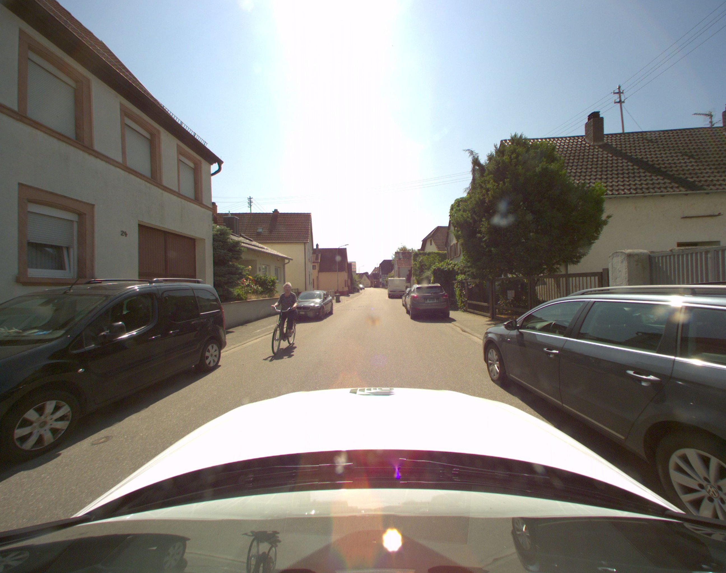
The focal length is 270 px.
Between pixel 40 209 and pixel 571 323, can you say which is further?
pixel 40 209

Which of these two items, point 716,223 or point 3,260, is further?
point 716,223

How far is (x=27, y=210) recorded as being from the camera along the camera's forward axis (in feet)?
15.9

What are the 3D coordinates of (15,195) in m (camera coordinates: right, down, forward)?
(-6.03, -1.51, 4.65)

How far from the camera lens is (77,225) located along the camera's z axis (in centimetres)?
579

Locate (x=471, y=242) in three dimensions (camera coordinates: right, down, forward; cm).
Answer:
(391, -157, 1027)

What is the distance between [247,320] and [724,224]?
19469 mm

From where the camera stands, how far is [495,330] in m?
4.24

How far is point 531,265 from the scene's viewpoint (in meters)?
9.01

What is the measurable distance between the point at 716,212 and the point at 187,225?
18.8 metres

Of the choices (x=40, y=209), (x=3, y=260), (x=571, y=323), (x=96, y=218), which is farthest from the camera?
(x=96, y=218)

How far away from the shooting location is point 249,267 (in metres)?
19.3

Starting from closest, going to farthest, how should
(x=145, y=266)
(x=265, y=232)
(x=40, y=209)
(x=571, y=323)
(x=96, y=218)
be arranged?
(x=571, y=323) → (x=40, y=209) → (x=96, y=218) → (x=145, y=266) → (x=265, y=232)

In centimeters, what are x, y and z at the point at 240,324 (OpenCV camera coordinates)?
(-563, 175, 1202)

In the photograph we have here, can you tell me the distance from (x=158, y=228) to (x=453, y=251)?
73.4 feet

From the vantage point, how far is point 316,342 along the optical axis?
26.2ft

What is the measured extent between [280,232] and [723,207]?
1225 inches

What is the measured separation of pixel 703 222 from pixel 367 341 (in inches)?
523

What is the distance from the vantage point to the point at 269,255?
21.4 m

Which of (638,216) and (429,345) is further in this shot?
(638,216)

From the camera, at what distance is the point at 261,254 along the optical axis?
65.9ft

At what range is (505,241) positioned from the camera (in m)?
9.30

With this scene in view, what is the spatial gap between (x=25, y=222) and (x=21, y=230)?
6.5 inches
